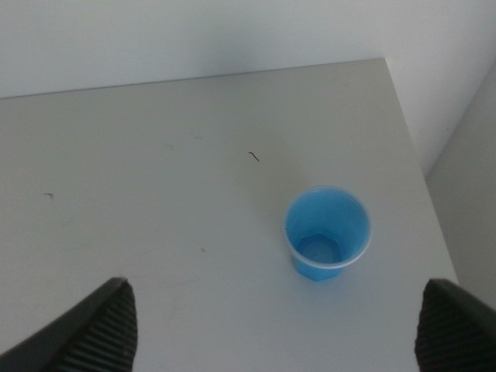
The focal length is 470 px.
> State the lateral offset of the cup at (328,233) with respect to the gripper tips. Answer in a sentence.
The left/right displacement of the cup at (328,233) relative to the tool tip is 6.2 cm right.
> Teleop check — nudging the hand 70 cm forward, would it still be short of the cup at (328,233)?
No
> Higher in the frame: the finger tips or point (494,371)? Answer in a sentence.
In the frame, the finger tips appear higher than point (494,371).
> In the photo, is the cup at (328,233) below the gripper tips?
No.
